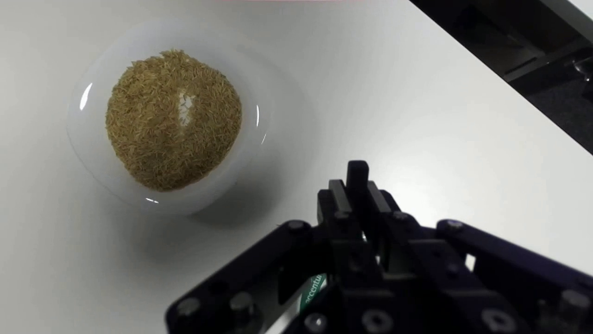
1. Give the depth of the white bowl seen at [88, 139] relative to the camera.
Approx. 0.367 meters
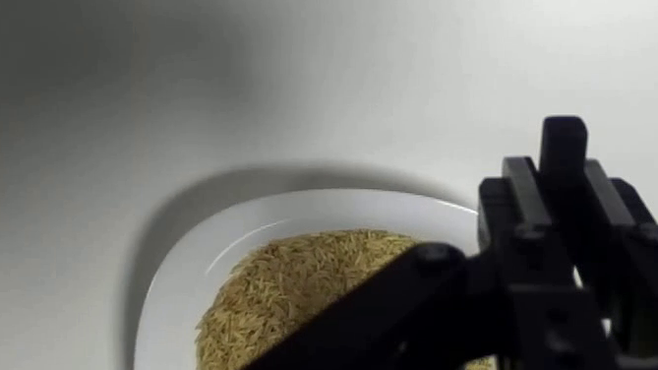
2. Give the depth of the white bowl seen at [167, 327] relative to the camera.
Approx. 0.353 meters
